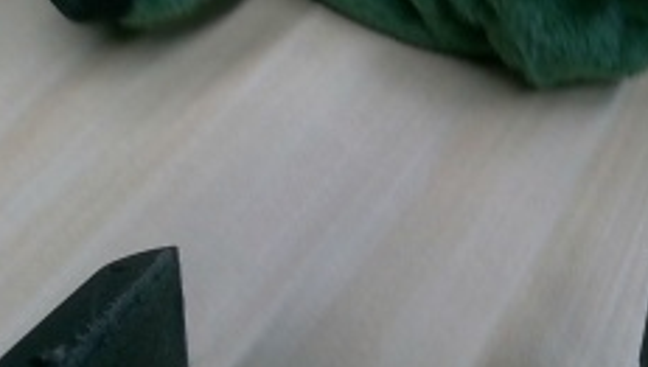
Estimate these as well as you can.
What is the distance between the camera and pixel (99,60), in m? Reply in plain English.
From the lens, pixel (99,60) is about 0.158 m away.
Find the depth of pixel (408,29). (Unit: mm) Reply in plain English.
The distance from the camera to pixel (408,29) is 159 mm.
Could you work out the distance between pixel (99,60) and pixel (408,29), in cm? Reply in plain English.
Straight-line distance, pixel (99,60) to pixel (408,29): 7.8 cm.
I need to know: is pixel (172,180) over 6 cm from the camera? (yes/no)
yes
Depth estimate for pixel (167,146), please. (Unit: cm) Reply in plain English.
Relative to the camera, pixel (167,146) sits at a depth of 14.4 cm.
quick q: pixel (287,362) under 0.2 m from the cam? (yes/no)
yes
